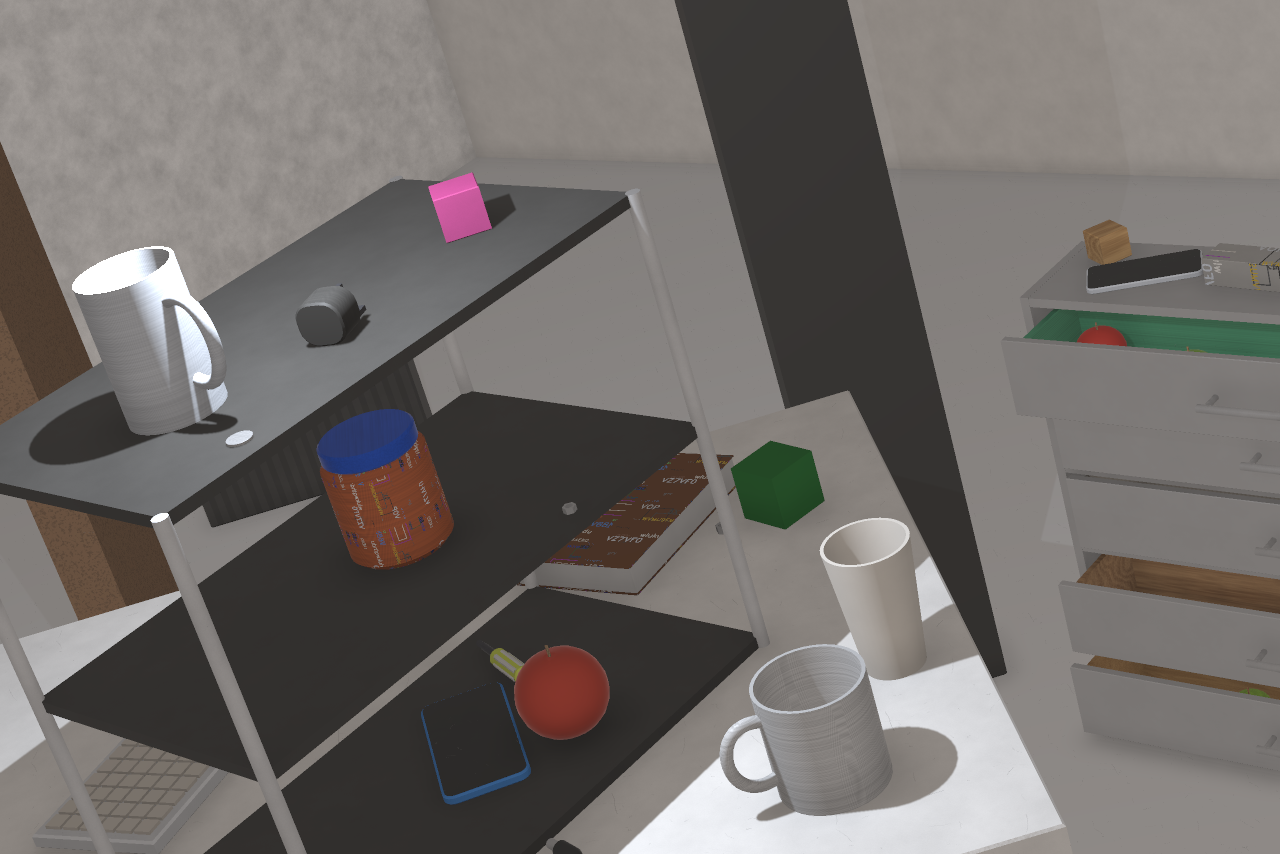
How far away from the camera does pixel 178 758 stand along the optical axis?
204.3 centimetres

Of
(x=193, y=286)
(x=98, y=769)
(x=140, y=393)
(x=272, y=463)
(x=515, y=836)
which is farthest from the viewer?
(x=193, y=286)

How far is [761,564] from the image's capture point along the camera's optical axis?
2.101 meters

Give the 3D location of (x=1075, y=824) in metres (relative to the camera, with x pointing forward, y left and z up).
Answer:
(3.186, -0.583, -0.532)

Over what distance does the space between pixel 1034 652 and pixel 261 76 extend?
290.1 cm

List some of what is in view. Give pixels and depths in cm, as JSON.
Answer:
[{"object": "charger", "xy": [328, 315], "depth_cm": 167.9}, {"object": "jar", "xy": [384, 489], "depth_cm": 177.6}]

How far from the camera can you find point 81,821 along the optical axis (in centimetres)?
199.0

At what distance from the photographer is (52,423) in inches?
67.09

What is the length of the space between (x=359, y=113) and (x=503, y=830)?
4356mm

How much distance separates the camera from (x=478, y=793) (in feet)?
6.150

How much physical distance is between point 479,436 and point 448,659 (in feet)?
0.727

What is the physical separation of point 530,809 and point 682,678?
185 mm

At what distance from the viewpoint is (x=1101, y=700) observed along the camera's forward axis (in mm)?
3285

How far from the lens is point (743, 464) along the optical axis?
216.1 centimetres

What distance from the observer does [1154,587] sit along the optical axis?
337.4 centimetres

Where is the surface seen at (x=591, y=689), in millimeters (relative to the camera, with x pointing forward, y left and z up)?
(1884, 38, -208)

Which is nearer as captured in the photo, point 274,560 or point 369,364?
point 369,364

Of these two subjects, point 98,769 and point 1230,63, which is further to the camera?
point 1230,63
